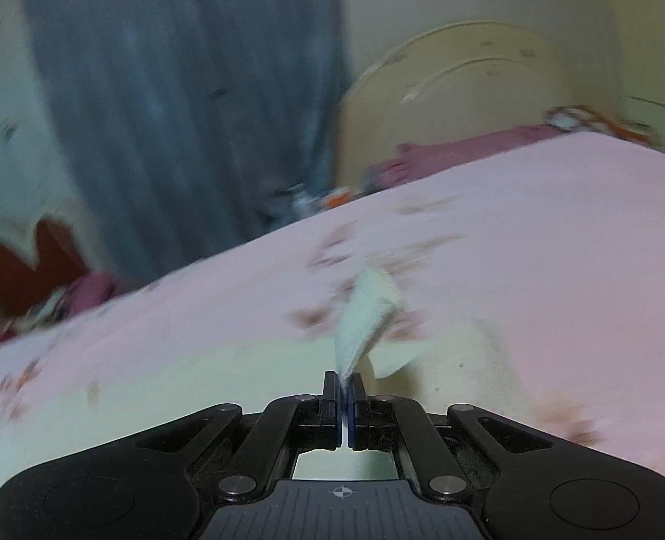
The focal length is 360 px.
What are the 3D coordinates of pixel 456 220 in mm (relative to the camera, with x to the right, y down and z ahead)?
(169, -69, 466)

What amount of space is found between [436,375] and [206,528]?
256mm

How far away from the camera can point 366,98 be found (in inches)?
56.64

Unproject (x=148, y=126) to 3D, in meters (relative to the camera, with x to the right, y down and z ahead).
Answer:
(-0.787, -0.623, 1.294)

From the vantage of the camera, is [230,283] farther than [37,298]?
No

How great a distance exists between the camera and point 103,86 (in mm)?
1152

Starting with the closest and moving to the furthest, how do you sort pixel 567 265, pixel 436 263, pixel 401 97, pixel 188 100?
pixel 567 265, pixel 436 263, pixel 188 100, pixel 401 97

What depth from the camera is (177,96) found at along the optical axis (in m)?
1.251

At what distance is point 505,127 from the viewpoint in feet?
5.189

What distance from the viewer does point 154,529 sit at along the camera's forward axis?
3.9 centimetres

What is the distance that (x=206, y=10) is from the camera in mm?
1115

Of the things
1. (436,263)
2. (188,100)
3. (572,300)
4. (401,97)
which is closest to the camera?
(572,300)

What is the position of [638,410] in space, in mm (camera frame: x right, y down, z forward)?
(221, 97, 170)

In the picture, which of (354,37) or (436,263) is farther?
(354,37)

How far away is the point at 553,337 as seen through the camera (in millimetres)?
259

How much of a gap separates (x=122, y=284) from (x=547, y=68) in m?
2.503

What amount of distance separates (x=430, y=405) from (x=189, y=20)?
5.146 ft

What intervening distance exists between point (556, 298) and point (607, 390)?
0.115m

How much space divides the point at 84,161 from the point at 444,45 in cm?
171.9

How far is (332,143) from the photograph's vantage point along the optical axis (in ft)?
4.819

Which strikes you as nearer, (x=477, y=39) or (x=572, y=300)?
(x=572, y=300)

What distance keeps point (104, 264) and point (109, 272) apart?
0.050 m

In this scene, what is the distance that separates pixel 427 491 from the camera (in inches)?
2.03
